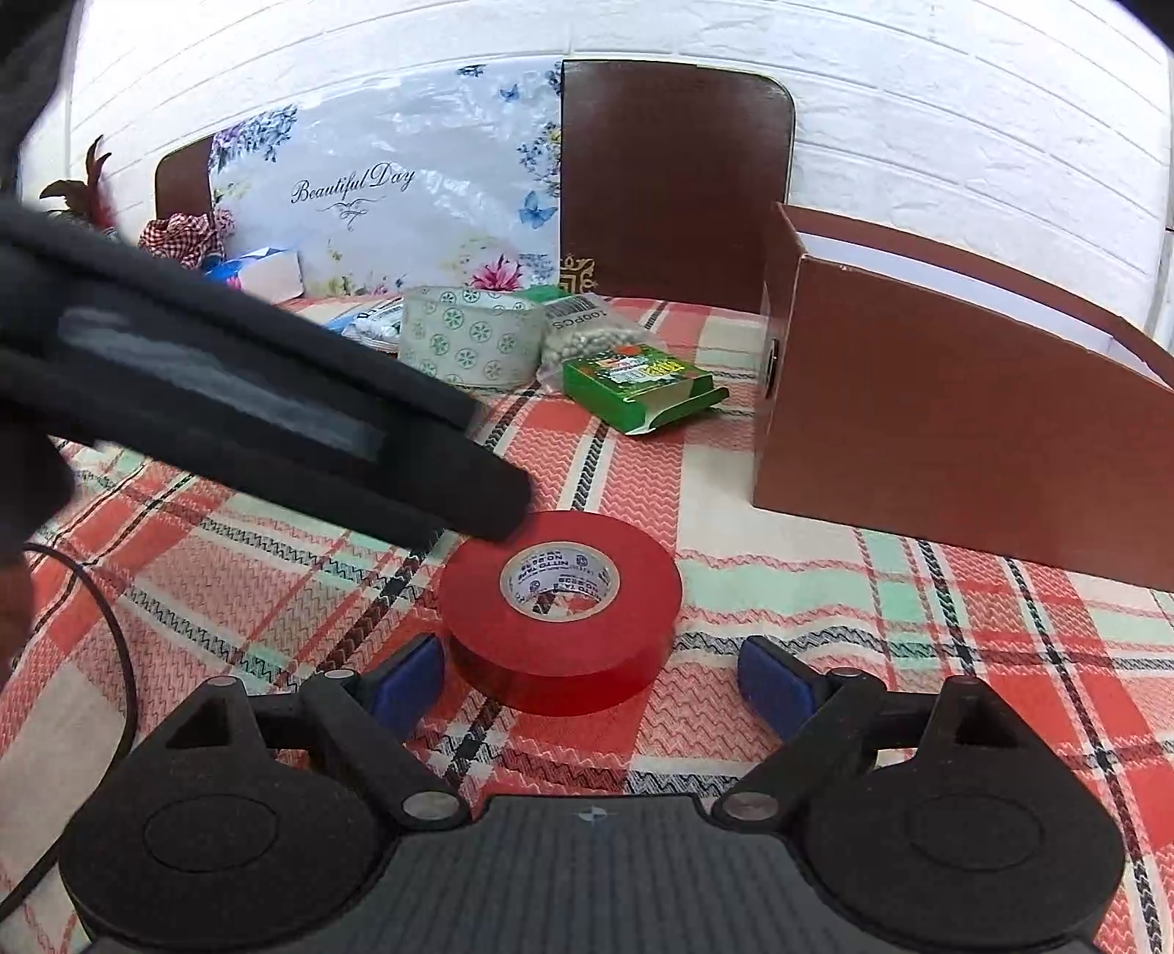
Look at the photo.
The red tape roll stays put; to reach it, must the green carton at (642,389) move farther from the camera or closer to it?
Closer
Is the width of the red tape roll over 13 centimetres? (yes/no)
No
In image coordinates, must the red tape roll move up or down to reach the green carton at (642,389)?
Up
